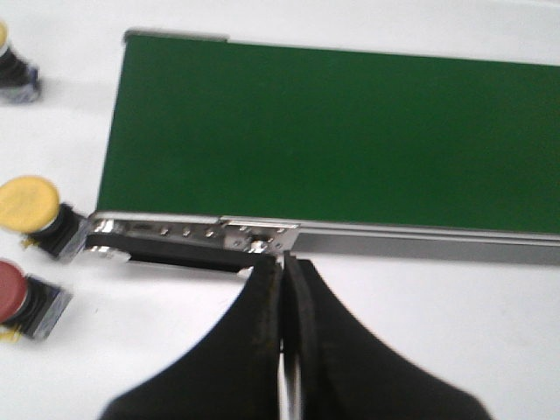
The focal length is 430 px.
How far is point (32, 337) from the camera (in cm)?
27.3
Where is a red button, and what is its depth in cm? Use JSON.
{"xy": [12, 280], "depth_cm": 23.9}
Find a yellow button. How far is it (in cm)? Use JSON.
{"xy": [30, 200], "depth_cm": 25.8}
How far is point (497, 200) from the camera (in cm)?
29.6
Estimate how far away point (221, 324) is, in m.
0.083
